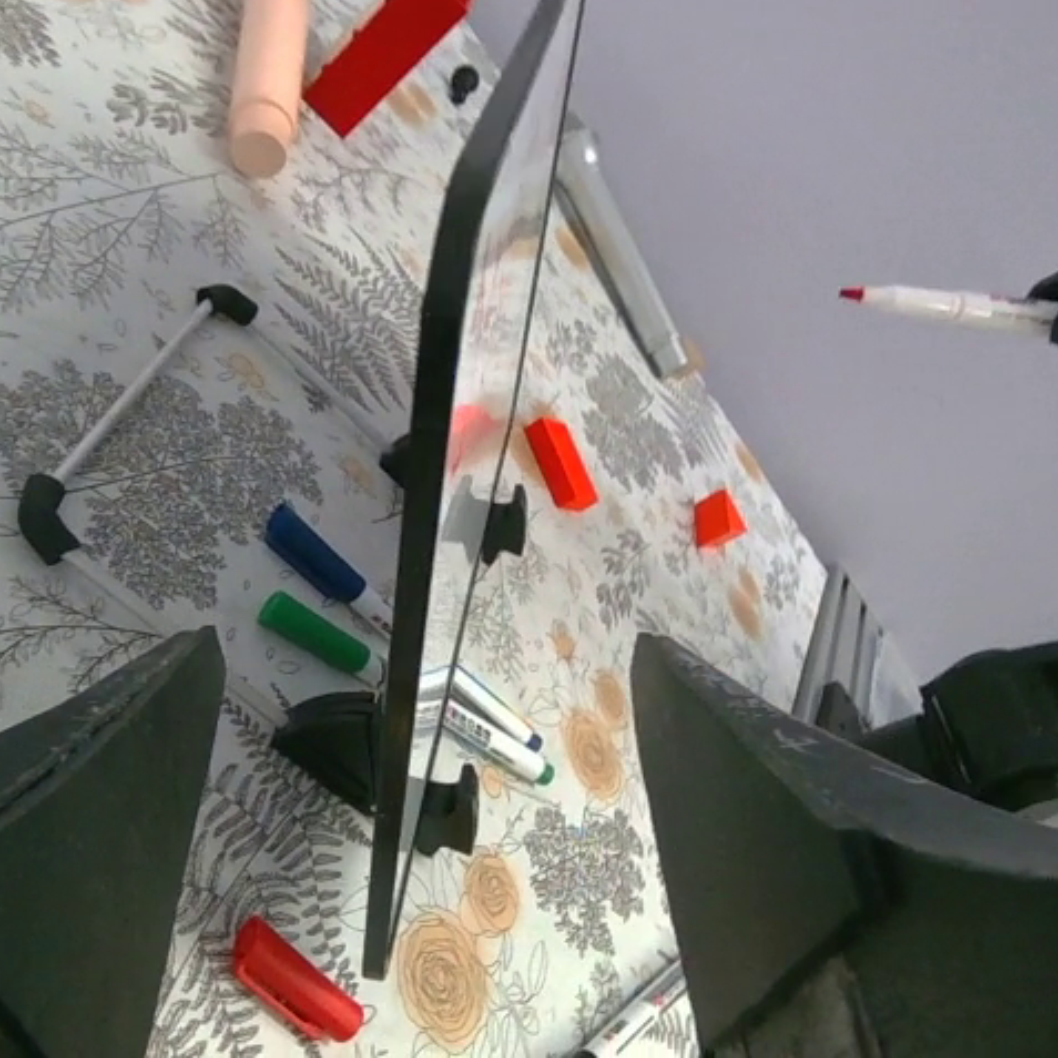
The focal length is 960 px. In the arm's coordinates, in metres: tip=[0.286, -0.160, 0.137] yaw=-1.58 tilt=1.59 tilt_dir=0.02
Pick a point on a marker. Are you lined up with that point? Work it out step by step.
Marker: at (289, 535)
Going straight down, the gripper lands at: (36, 887)
Gap right in the image ≈ 0.048 m
Gap up in the image ≈ 0.134 m
Image right, in the arm's axes = (cos(yaw), sin(yaw)) = (cos(-1.58), sin(-1.58)) = (-0.009, -1.000)
Image up, in the arm's axes = (-sin(yaw), cos(yaw)) = (1.000, -0.009)
Move = gap right × image right + gap up × image up = 0.048 × (-0.009, -1.000) + 0.134 × (1.000, -0.009) = (0.134, -0.049) m
New position = tip + move = (0.286, -0.160) + (0.134, -0.049) = (0.420, -0.209) m
Distance to move = √(0.134² + (-0.049)²) = 0.143 m
Lined up (within 0.02 m)? 0.143 ≥ 0.02, so no
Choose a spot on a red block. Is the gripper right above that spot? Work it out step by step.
Red block: at (557, 458)
Going straight down, the gripper lands at: (36, 887)
Gap right in the image ≈ 0.205 m
Gap up in the image ≈ 0.287 m
Image right, in the arm's axes = (cos(yaw), sin(yaw)) = (cos(-1.58), sin(-1.58)) = (-0.009, -1.000)
Image up, in the arm's axes = (-sin(yaw), cos(yaw)) = (1.000, -0.009)
Move = gap right × image right + gap up × image up = 0.205 × (-0.009, -1.000) + 0.287 × (1.000, -0.009) = (0.285, -0.208) m
New position = tip + move = (0.286, -0.160) + (0.285, -0.208) = (0.571, -0.368) m
Distance to move = √(0.285² + (-0.208)²) = 0.353 m
Lined up (within 0.02 m)? 0.353 ≥ 0.02, so no
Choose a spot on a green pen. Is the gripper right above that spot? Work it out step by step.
Green pen: at (289, 615)
Going straight down, the gripper lands at: (36, 887)
Gap right in the image ≈ 0.053 m
Gap up in the image ≈ 0.102 m
Image right, in the arm's axes = (cos(yaw), sin(yaw)) = (cos(-1.58), sin(-1.58)) = (-0.009, -1.000)
Image up, in the arm's axes = (-sin(yaw), cos(yaw)) = (1.000, -0.009)
Move = gap right × image right + gap up × image up = 0.053 × (-0.009, -1.000) + 0.102 × (1.000, -0.009) = (0.102, -0.054) m
New position = tip + move = (0.286, -0.160) + (0.102, -0.054) = (0.388, -0.214) m
Distance to move = √(0.102² + (-0.054)²) = 0.115 m
Lined up (within 0.02 m)? 0.115 ≥ 0.02, so no
